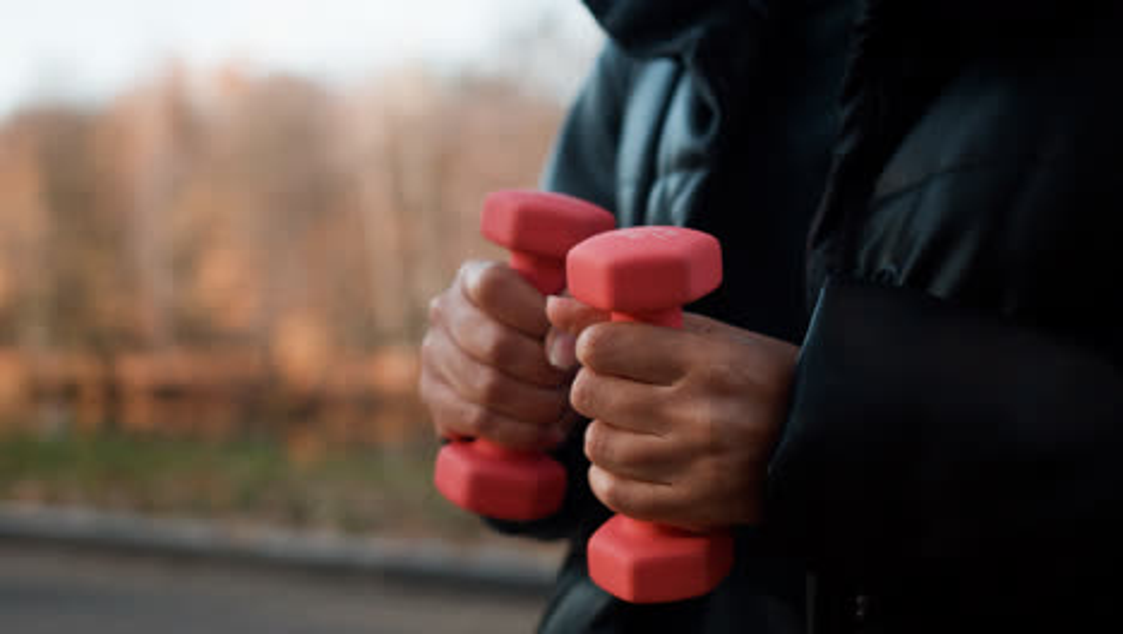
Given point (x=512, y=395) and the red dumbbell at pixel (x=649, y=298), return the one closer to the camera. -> the red dumbbell at pixel (x=649, y=298)
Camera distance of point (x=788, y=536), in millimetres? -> ~574 mm
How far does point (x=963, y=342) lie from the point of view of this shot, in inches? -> ~22 in
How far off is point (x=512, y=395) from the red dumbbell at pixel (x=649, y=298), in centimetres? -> ~14 cm
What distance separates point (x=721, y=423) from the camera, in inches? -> ~23 in
